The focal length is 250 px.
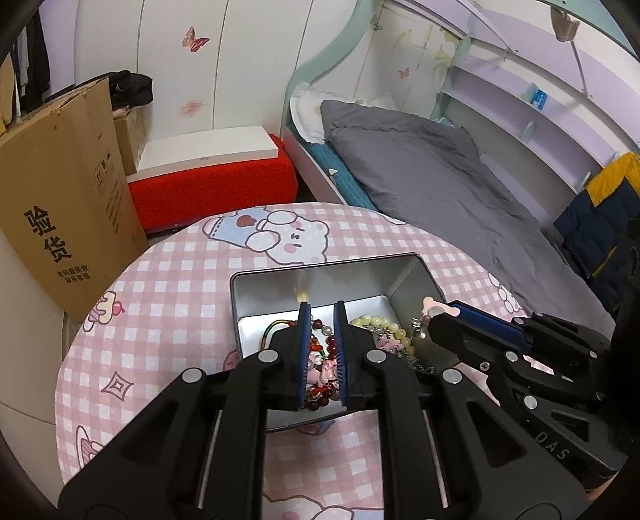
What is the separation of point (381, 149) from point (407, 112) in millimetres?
832

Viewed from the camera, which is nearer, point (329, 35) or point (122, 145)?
point (122, 145)

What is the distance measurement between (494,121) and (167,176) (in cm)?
180.0

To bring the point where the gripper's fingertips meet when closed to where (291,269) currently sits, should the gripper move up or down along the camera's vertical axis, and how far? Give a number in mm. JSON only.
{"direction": "up", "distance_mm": 21}

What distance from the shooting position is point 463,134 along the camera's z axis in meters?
1.314

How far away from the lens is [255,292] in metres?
0.161

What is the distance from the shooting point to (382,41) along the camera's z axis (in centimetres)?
100.6

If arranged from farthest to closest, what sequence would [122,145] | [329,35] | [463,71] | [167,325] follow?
[463,71]
[329,35]
[122,145]
[167,325]

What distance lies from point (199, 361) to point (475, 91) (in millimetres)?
1921

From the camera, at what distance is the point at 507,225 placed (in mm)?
797

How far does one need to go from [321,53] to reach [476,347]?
1.351 meters

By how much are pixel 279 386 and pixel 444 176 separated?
1.068 meters

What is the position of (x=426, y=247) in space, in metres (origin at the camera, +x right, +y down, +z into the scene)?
(0.135, 0.001, 0.301)

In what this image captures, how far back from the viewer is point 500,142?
1195mm

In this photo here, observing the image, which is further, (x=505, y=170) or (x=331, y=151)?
(x=505, y=170)

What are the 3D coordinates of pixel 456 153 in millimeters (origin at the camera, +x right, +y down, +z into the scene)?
(752, -522, 1165)

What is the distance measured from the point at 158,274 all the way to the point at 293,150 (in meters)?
1.092

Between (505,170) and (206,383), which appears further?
(505,170)

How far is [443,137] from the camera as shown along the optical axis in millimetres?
1186

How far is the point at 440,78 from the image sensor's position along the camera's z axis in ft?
4.317

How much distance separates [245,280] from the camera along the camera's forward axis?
0.148 metres

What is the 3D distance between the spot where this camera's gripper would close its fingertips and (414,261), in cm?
9.7

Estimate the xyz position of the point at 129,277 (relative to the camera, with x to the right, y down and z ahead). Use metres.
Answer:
(-0.184, 0.029, 0.183)

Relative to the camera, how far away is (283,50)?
90.4 cm

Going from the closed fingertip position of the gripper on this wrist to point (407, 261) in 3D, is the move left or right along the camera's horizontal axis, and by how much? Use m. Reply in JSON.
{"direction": "right", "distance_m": 0.069}

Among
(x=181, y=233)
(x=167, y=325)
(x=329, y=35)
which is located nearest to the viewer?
(x=167, y=325)

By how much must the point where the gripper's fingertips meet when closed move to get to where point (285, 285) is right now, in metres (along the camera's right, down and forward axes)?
(-0.024, -0.009, 0.035)
